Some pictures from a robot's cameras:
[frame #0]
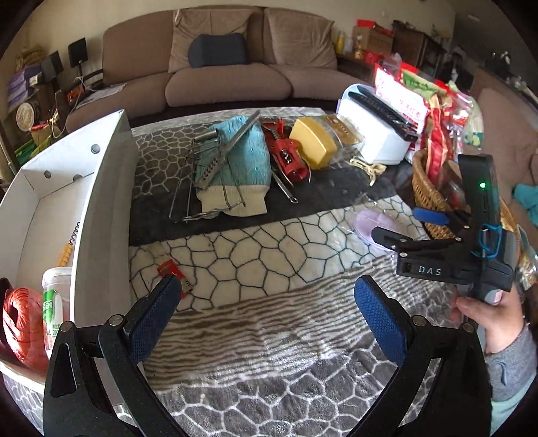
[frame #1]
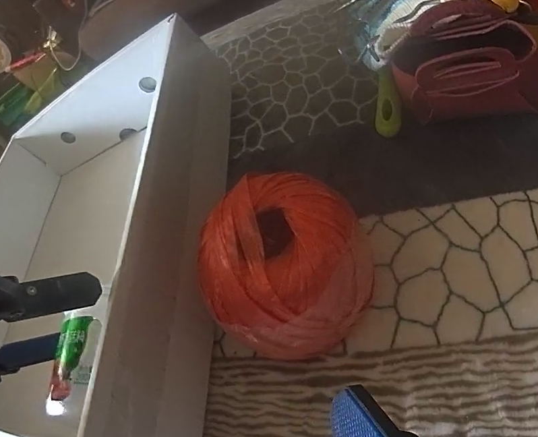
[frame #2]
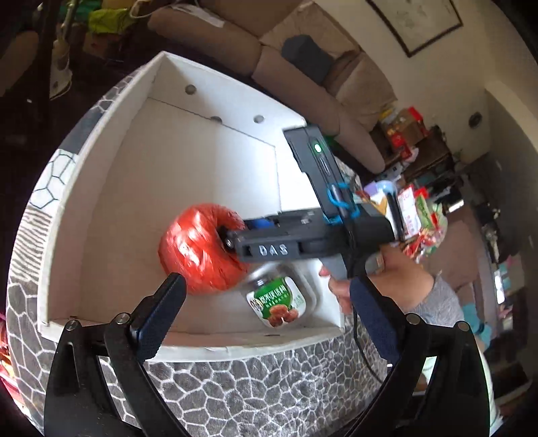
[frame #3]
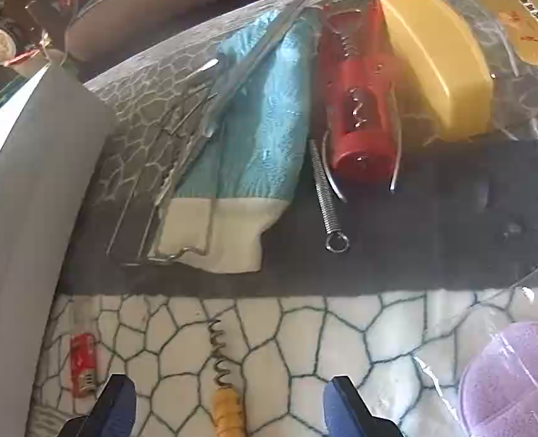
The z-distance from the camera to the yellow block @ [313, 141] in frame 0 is 12.9 inches.
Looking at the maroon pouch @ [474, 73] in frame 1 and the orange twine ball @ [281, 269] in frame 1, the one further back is the maroon pouch.
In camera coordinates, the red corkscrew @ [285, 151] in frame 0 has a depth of 13.4 inches.
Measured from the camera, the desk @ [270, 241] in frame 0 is 10.0 inches away.
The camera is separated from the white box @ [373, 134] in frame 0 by 13.9 inches.
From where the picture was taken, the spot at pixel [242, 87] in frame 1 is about 17.8 inches away.
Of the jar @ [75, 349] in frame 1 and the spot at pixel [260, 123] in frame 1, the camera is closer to the jar @ [75, 349] in frame 1.
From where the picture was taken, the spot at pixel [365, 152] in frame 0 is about 15.2 inches away.
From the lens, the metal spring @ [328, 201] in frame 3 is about 8.8 inches away.
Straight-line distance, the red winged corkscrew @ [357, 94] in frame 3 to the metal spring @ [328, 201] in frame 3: 2.8 inches.
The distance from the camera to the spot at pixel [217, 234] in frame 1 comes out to 8.2 inches.
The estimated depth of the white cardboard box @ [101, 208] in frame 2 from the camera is 7.7 inches.
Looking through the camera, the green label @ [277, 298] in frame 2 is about 9.2 inches away.
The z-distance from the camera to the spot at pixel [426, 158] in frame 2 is 75.5 inches.
